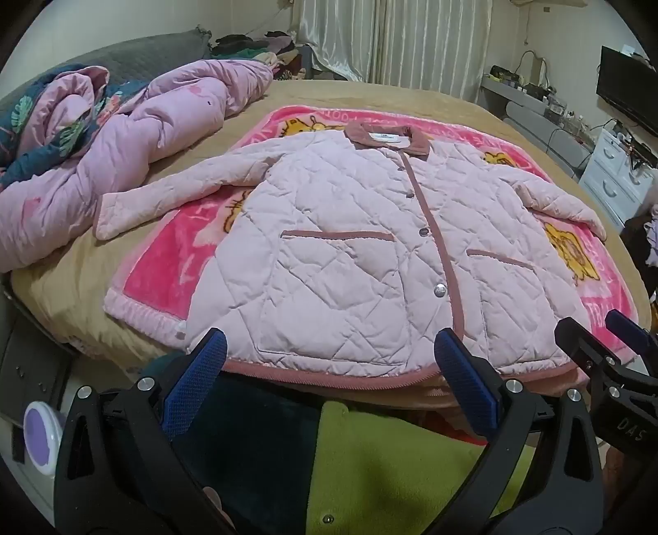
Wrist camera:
What is the Euclidean distance between the bed at 337,93 and the pink blanket at 165,268? Answer in centimetres.
~129.4 centimeters
Which lies at a shorter distance from the camera: the pink blanket at 165,268 or the spot at 325,150?
the pink blanket at 165,268
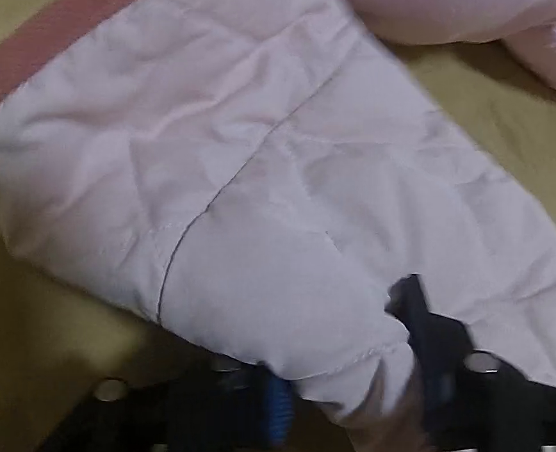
What is the Euclidean distance between the spot at 462,368 and the spot at 133,383? Answer in centimetres.
~9.1 centimeters
Which lies at a shorter distance from the camera: the spot at 133,383 or the spot at 462,368?
the spot at 462,368
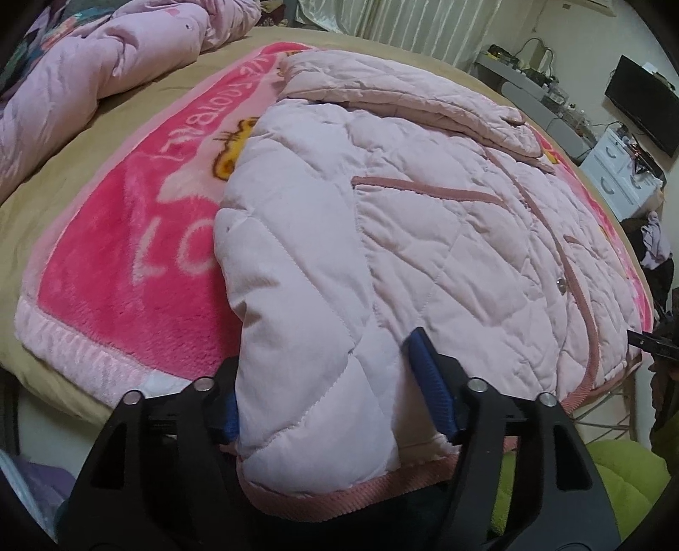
What is the Euclidean distance between the spot at 461,284 and the cluttered grey shelf at 530,98? Answer in centimetres.
~251.6 centimeters
Which lies at a shorter distance from the camera: the cluttered grey shelf at 530,98 or the pink jacket at 424,221?
the pink jacket
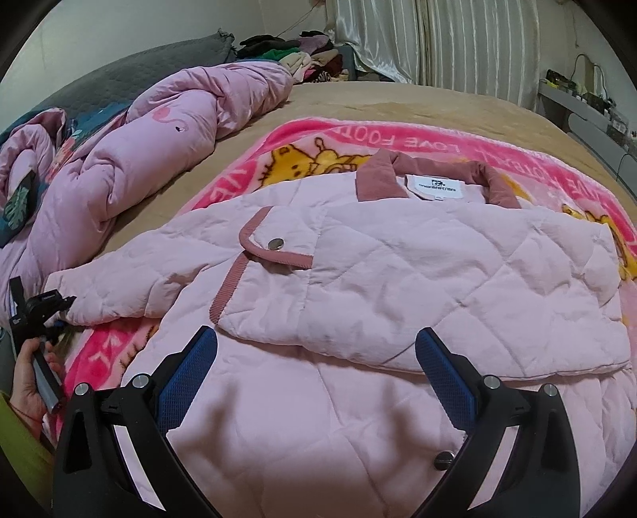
What is the Euclidean distance between the bright pink cartoon blanket at 319,136 and the spot at 171,114? Answer in centimetres.
~39.5 centimeters
Which lies at a shorter distance from the camera: the bright pink cartoon blanket at 319,136 or the pale pink quilted jacket at 398,279?
the pale pink quilted jacket
